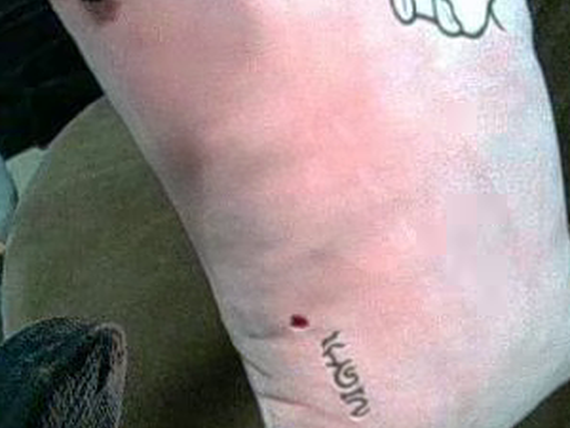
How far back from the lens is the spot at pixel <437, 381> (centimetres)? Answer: Approximately 45.0 cm.
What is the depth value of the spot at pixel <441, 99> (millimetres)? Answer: Approximately 433 mm.
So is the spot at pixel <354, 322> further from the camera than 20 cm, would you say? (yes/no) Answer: Yes.
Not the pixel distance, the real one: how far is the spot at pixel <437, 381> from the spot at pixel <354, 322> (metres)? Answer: Approximately 0.064 m.
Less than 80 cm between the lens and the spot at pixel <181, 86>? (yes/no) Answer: Yes.
